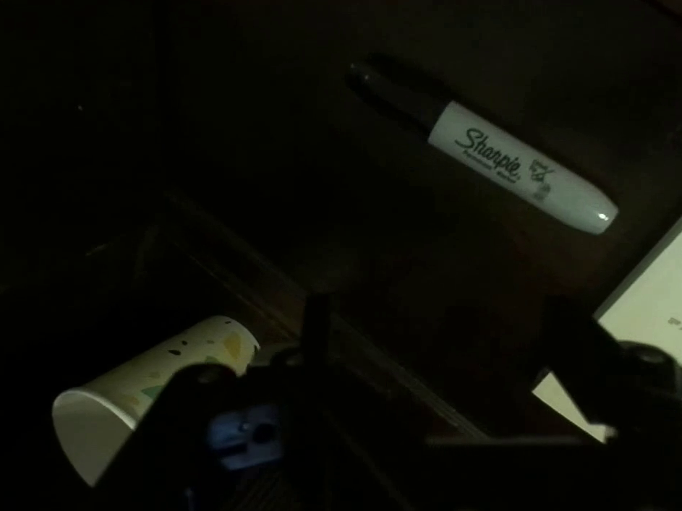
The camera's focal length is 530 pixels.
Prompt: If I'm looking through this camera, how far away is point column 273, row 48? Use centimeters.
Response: The depth is 27.9 centimeters.

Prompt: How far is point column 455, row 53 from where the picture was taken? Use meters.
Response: The depth is 0.237 meters.

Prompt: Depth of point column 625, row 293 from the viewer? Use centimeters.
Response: Its depth is about 23.3 centimeters.

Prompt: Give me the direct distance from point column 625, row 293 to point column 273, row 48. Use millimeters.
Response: About 209 millimeters.

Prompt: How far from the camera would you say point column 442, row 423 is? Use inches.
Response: Depth: 12.7 inches.

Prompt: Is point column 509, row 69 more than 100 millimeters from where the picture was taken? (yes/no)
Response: yes

